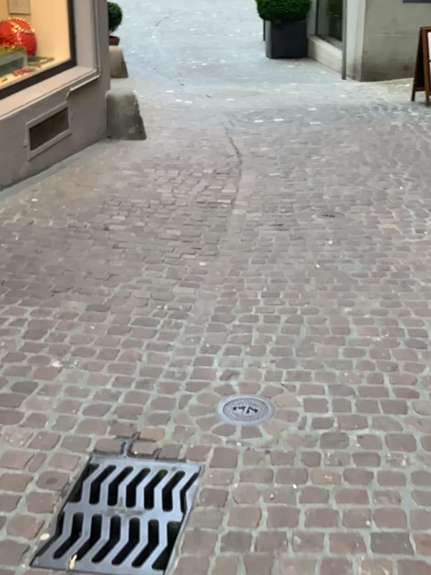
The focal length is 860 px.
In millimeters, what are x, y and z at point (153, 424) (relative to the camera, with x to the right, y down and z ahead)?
(-213, 475, 3024)

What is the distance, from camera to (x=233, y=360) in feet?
11.4

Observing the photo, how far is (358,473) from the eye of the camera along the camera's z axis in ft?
8.82

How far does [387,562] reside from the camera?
228 cm

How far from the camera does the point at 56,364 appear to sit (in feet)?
11.2

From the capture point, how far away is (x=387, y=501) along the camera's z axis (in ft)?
8.34

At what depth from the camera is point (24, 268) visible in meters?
4.44

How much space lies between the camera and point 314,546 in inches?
93.2

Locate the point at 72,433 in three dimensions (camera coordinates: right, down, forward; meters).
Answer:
(-0.48, 0.49, 2.97)

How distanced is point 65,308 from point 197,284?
0.68 metres

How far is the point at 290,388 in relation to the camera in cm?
324

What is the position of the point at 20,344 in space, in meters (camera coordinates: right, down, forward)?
(-0.79, 0.23, 3.57)

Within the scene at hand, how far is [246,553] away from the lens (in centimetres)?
236
